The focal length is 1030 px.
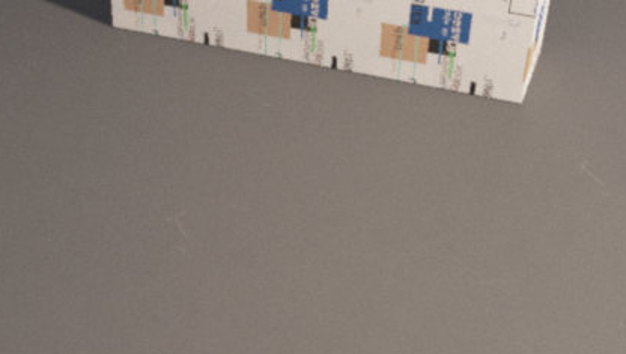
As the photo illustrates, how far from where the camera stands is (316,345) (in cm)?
31.3

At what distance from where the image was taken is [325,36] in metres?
0.461

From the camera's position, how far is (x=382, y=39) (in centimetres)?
45.2

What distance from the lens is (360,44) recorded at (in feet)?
1.500

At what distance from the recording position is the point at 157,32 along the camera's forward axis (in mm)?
489

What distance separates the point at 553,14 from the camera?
0.530 metres
